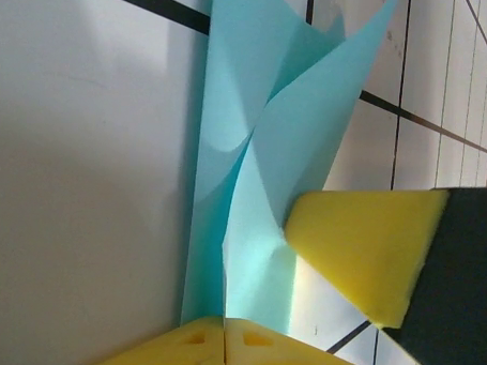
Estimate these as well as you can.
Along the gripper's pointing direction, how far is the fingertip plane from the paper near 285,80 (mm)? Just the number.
44

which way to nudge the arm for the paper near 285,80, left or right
right

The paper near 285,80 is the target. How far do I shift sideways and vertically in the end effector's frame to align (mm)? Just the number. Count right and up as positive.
17, 47

